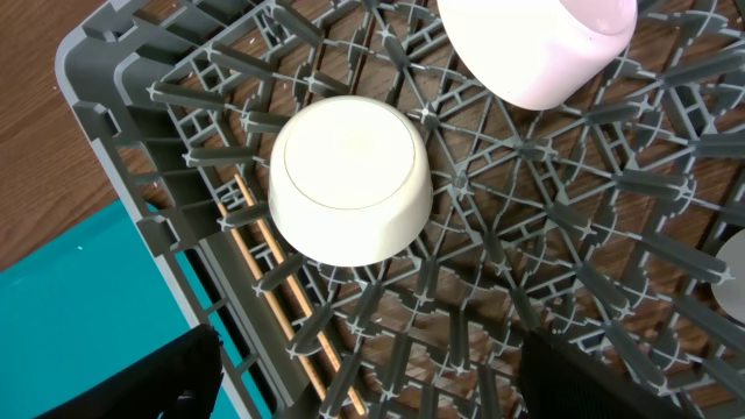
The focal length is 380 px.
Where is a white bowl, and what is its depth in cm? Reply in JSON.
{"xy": [350, 182], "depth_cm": 22.4}
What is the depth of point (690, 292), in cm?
27.7
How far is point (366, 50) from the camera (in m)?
0.301
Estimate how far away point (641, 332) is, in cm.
29.6
